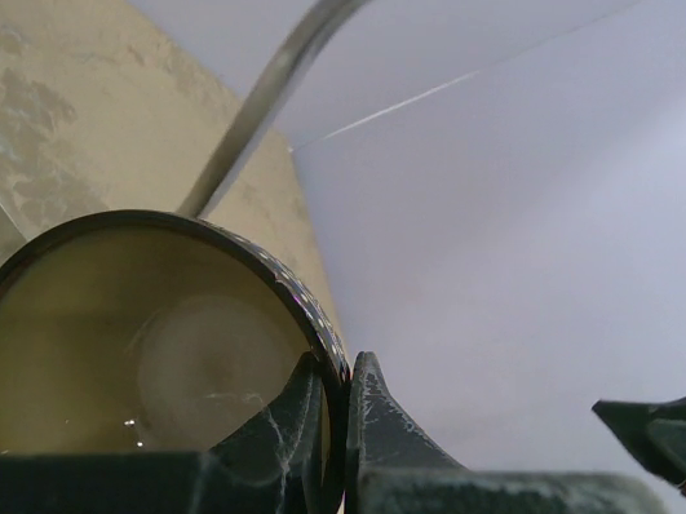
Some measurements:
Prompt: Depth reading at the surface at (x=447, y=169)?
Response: around 87.1 centimeters

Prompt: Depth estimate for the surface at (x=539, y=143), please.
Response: around 82.9 centimeters

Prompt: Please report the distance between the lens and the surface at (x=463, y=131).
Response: around 87.6 centimeters

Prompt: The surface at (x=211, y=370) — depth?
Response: around 17.0 centimeters

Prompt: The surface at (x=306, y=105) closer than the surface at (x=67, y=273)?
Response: no

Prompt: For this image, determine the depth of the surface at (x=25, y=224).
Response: around 32.3 centimeters

